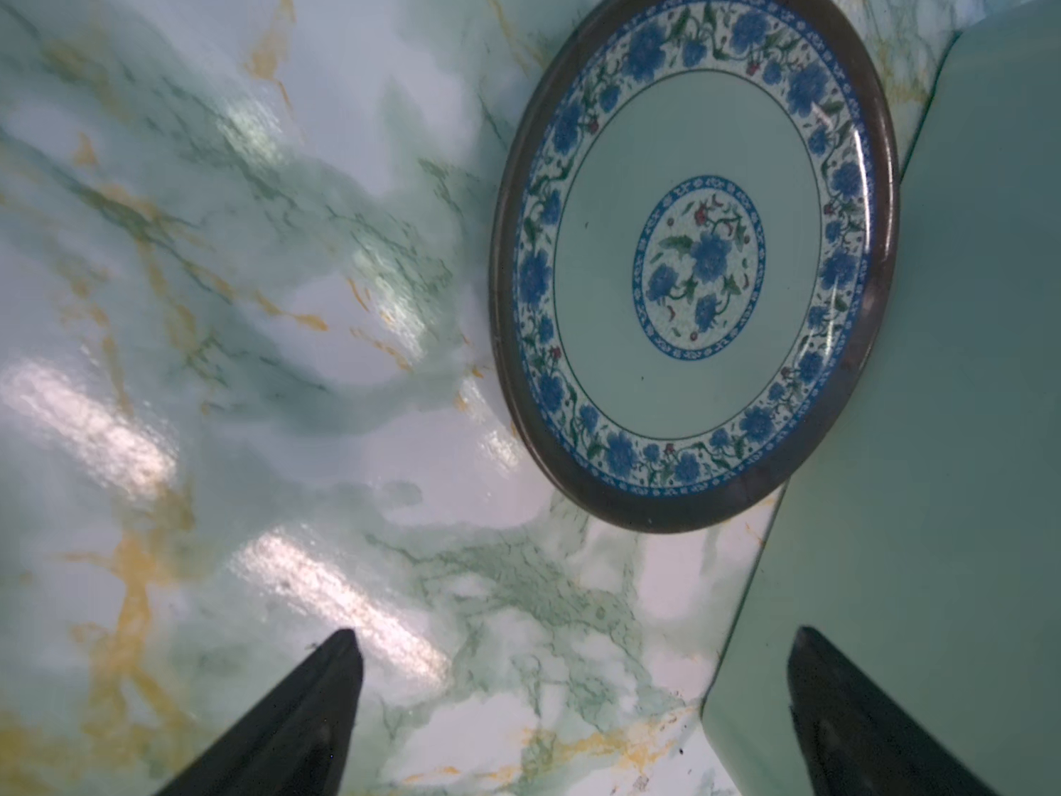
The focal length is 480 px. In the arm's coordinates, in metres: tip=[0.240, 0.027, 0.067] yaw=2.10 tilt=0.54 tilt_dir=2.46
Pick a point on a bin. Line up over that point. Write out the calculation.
Bin: pixel (1042, 352)
Going straight down, the gripper lands at: (474, 516)
Gap right in the image ≈ 0.156 m
Gap up in the image ≈ 0.042 m
Image right, in the arm's axes = (cos(yaw), sin(yaw)) = (cos(2.10), sin(2.10)) = (-0.505, 0.863)
Image up, in the arm's axes = (-sin(yaw), cos(yaw)) = (-0.863, -0.505)
Move = gap right · image right + gap up · image up = 0.156 · (-0.505, 0.863) + 0.042 · (-0.863, -0.505) = (-0.115, 0.113) m
Target = tip + move = (0.240, 0.027) + (-0.115, 0.113) = (0.125, 0.140) m
Length of the move = √((-0.115)² + 0.113²) = 0.161 m
Lined up to begin with (within 0.02 m)? 0.161 ≥ 0.02, so no
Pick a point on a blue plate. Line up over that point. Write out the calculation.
Blue plate: pixel (696, 256)
Going straight down, the gripper lands at: (474, 516)
Gap right in the image ≈ 0.076 m
Gap up in the image ≈ 0.068 m
Image right, in the arm's axes = (cos(yaw), sin(yaw)) = (cos(2.10), sin(2.10)) = (-0.505, 0.863)
Image up, in the arm's axes = (-sin(yaw), cos(yaw)) = (-0.863, -0.505)
Move = gap right · image right + gap up · image up = 0.076 · (-0.505, 0.863) + 0.068 · (-0.863, -0.505) = (-0.097, 0.031) m
Target = tip + move = (0.240, 0.027) + (-0.097, 0.031) = (0.143, 0.058) m
Length of the move = √((-0.097)² + 0.031²) = 0.102 m
Lined up to begin with (within 0.02 m)? 0.102 ≥ 0.02, so no
